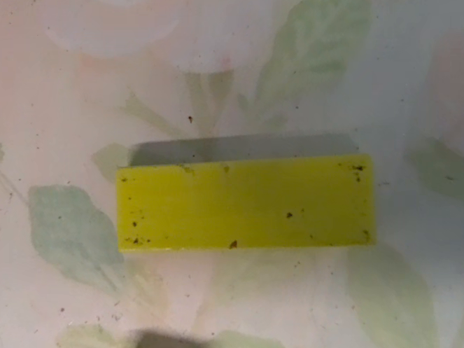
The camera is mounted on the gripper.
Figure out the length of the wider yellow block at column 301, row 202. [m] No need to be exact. Approx. 0.09 m
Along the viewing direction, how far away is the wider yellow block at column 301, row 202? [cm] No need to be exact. Approx. 16 cm
